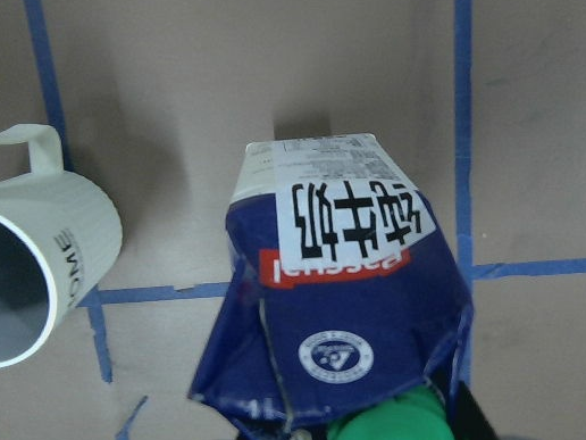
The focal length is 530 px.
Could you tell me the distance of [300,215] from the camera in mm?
178

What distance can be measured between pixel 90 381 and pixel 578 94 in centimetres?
36.8

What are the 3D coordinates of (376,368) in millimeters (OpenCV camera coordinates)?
(20, 35, 125)

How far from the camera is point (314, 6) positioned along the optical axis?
29.7 cm

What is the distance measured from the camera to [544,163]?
0.32m

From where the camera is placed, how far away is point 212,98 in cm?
31.5

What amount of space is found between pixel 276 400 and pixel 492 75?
0.825ft

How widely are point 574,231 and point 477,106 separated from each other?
10.3 centimetres

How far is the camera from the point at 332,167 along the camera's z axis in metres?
0.21

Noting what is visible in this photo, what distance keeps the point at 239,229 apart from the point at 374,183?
0.05m

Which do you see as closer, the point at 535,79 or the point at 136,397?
the point at 535,79

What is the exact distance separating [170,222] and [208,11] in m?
0.13

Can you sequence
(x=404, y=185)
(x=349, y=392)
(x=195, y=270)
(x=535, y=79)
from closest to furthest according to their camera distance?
(x=349, y=392) → (x=404, y=185) → (x=535, y=79) → (x=195, y=270)

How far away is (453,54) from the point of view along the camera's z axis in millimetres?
300

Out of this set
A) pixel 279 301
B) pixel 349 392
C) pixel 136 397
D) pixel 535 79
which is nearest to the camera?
pixel 349 392

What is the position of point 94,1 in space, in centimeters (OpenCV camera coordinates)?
(-11.2, -12.3, 30.4)

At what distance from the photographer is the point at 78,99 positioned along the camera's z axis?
321 millimetres

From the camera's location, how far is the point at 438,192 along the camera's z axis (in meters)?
0.32

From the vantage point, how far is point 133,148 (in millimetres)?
327

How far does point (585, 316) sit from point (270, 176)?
10.16 inches

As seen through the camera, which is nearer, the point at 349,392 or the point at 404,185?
the point at 349,392

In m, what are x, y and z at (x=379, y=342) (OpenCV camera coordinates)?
(0.021, 0.030, 0.130)

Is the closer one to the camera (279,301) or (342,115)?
(279,301)
